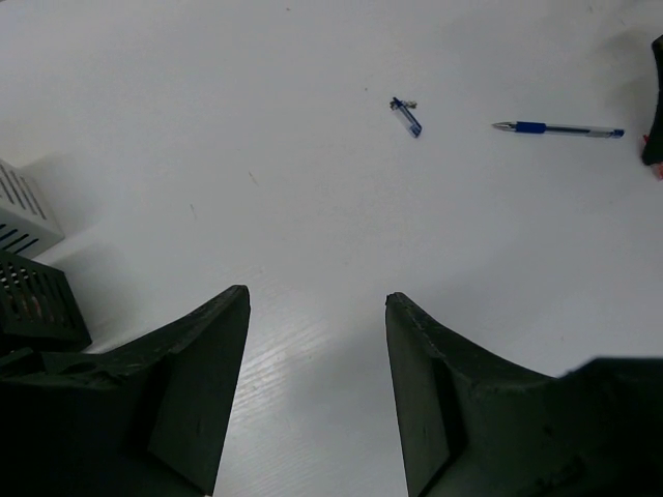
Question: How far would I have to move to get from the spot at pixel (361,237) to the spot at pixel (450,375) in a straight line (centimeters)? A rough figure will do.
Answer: 32 centimeters

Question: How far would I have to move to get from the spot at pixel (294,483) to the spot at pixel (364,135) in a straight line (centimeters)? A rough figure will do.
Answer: 32 centimeters

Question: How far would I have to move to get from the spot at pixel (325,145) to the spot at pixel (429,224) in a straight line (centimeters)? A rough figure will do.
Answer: 13 centimeters

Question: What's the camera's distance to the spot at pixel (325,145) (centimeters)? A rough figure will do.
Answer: 41 centimeters

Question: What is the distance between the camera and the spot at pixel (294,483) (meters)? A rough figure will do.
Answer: 0.33 meters

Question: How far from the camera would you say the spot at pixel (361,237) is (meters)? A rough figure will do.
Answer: 0.39 meters

